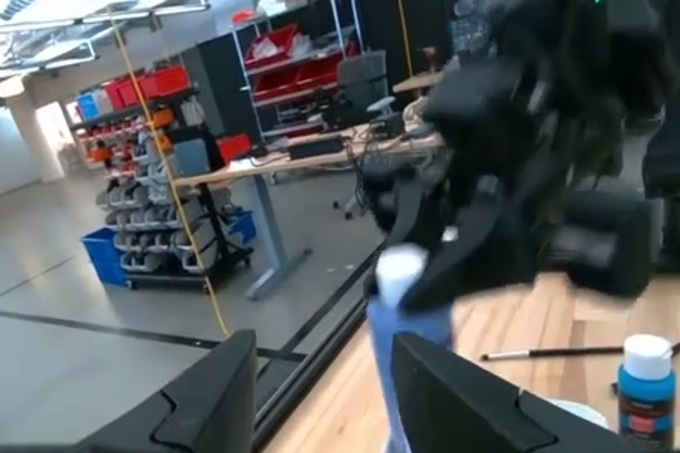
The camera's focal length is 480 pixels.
1. To aim at the blue paint bottle at (x=645, y=373), where should the TCP go, across and up or down?
right: 241 mm, down: 124 mm
2. Along the approach direction, how far must the gripper still advance to reach the blue paint bottle at (x=645, y=373)?
~193 mm
